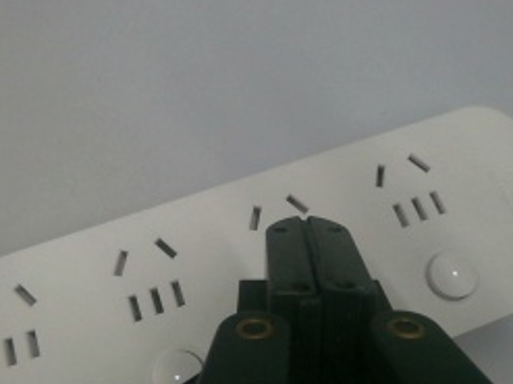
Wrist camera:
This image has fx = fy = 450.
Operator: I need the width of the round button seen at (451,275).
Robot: About 1.5 cm.
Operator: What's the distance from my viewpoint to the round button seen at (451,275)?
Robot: About 13.2 cm.
